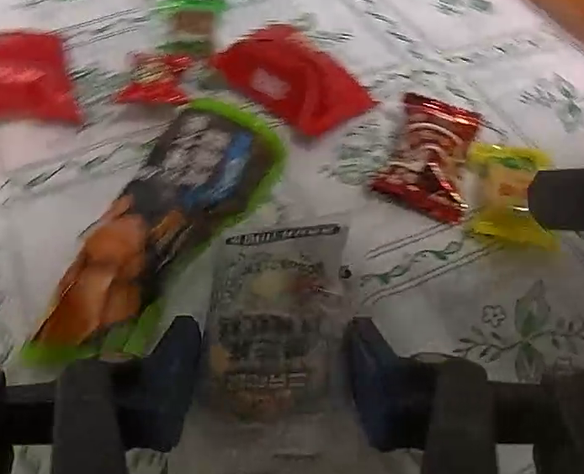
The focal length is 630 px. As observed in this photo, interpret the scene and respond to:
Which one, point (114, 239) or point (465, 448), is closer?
point (465, 448)

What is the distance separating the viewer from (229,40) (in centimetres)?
28.0

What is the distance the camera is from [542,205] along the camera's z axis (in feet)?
0.598

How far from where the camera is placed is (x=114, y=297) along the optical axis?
0.571ft

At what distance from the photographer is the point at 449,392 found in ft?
0.300

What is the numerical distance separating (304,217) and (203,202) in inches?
1.46

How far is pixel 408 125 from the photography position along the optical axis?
0.772 ft

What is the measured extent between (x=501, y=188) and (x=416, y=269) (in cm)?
4.6

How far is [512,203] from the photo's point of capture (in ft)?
0.702

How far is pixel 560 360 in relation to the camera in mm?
187

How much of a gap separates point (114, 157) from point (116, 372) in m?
0.144

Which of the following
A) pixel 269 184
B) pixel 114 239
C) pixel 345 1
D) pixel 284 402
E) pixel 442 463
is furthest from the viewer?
pixel 345 1

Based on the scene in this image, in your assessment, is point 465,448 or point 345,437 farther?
point 345,437

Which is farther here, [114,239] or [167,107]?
[167,107]

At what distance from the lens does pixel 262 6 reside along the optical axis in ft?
0.976

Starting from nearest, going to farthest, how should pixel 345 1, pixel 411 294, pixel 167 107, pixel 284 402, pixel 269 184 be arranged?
pixel 284 402
pixel 411 294
pixel 269 184
pixel 167 107
pixel 345 1

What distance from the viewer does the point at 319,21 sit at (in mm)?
294

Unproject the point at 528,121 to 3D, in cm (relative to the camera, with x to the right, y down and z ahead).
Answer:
(10.3, -4.8, 25.5)

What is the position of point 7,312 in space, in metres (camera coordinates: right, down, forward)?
(-0.091, 0.026, 0.187)

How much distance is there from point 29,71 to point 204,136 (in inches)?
3.18

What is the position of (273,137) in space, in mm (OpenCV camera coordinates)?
(-6, -35, 220)

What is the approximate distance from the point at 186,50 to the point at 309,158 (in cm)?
7.7

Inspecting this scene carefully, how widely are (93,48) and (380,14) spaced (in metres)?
0.142
